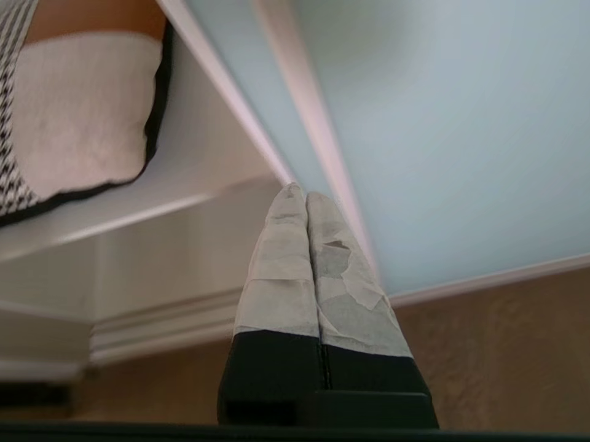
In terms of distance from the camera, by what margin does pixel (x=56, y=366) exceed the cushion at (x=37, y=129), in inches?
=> Pixel (x=56, y=366) is farther by 17.5 inches.
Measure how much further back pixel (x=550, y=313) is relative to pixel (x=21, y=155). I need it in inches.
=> 17.4 inches behind.
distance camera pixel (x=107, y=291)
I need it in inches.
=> It's roughly 40.1 inches from the lens.
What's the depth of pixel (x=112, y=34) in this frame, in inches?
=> Looks like 20.1 inches.
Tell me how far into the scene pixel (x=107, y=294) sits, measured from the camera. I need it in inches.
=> About 40.0 inches.
